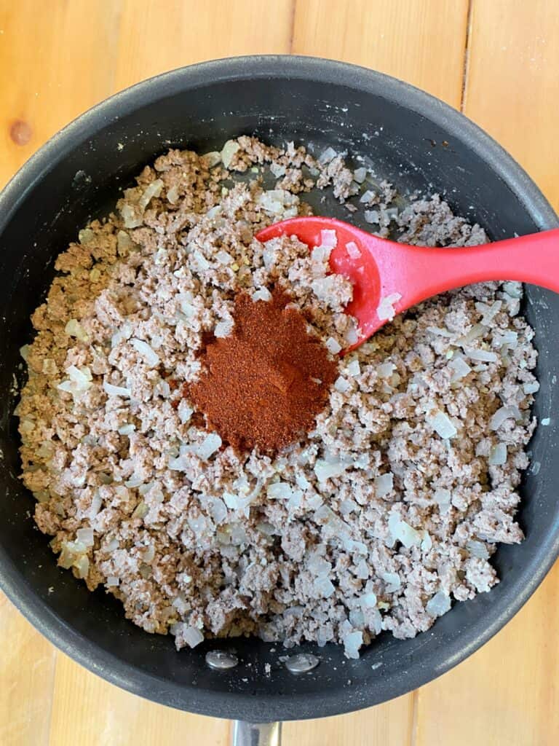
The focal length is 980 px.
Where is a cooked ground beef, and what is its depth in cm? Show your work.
Location: (322, 491)
Endpoints: (50, 293), (520, 539)
Span in pixels = √((520 - 50)² + (539 - 293)²) = 530 px
Physical span ≈ 23.0 cm
Distance from the camera = focal length × physical span / span in pixels = 980 × 23.0 / 530 = 42.5 cm
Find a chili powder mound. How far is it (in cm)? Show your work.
Location: (264, 376)
Endpoints: (242, 449), (286, 292)
Span in pixels = √((286 - 242)² + (449 - 292)²) = 163 px
Physical span ≈ 6.9 cm
Distance from the camera = focal length × physical span / span in pixels = 980 × 6.9 / 163 = 41.5 cm
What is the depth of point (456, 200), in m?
0.45
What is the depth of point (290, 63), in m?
0.40
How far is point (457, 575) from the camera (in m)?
0.42
